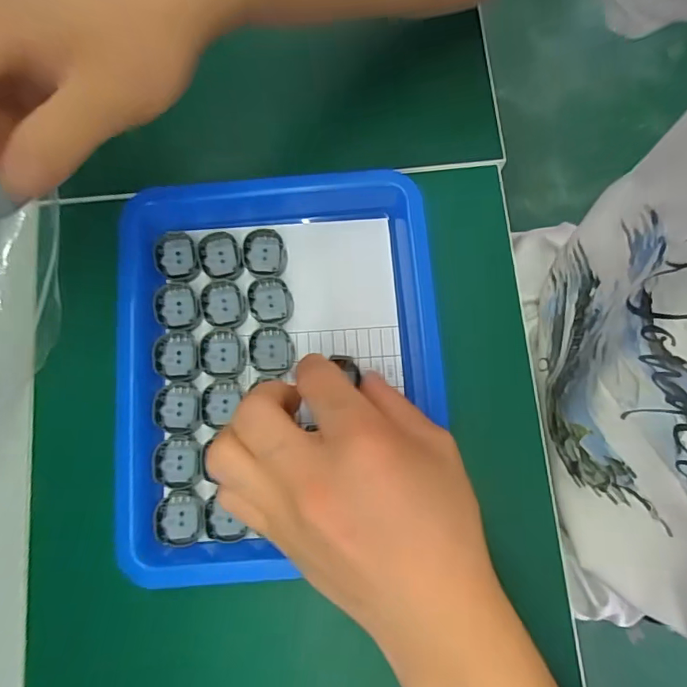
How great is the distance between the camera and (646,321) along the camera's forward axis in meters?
0.243

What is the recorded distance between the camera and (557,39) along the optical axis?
985 mm

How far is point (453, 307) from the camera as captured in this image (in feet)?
1.034

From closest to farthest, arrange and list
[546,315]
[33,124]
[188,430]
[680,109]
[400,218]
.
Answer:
[33,124] → [188,430] → [400,218] → [546,315] → [680,109]

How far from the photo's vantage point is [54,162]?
0.623ft

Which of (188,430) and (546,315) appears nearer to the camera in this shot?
(188,430)

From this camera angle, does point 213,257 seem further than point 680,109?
No

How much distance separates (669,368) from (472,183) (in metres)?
0.158

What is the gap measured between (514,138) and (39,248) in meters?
1.036

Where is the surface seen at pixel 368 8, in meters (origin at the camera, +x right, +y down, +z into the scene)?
(0.014, -0.182, 0.262)

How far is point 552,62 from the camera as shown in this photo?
1.007 meters

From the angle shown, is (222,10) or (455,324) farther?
(455,324)

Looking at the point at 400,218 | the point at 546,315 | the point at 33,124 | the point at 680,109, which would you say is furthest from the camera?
the point at 680,109

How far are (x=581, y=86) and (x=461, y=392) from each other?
3.395 feet

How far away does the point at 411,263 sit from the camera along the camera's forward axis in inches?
11.66

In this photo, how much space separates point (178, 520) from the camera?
26.1cm

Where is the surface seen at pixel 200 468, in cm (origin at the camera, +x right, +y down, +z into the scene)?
(-7.9, 7.0, 26.8)

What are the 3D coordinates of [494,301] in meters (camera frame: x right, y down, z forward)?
(0.099, -0.027, 0.316)

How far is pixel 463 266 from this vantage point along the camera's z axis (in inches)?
12.54

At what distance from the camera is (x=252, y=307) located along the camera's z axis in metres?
0.283

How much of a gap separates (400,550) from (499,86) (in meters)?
1.096

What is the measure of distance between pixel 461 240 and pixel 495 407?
111 millimetres

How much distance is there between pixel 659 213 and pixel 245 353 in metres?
0.250
